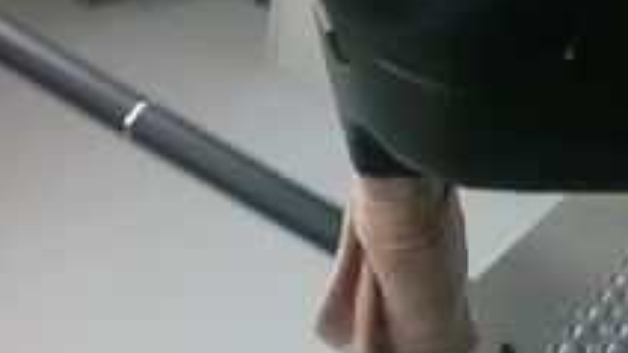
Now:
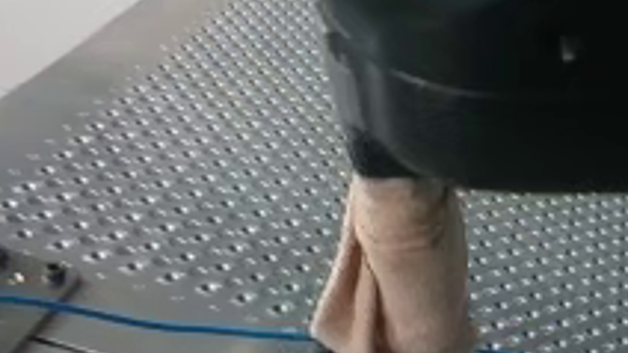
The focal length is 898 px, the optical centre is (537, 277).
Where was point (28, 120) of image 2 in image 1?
[581, 235]
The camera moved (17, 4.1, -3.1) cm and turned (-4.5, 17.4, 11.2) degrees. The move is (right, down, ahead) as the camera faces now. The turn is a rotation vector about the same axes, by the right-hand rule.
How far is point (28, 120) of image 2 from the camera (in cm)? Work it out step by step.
Same point in image 1: (581, 235)
Lens distortion: small
Corrected for the turn = (581, 235) rotated by (4.5, -17.4, -11.2) degrees = (287, 181)
Parallax in x = 287 - 28 = 259 px
Pixels from centre = 287 - 537 = -250 px
Depth = (focal length * move right - pixels from centre * move ahead) / parallax = (898 * 17 - (-250) * (-3.1)) / 259 = (15266 - 775) / 259 = 14491 / 259 = 55.9 cm
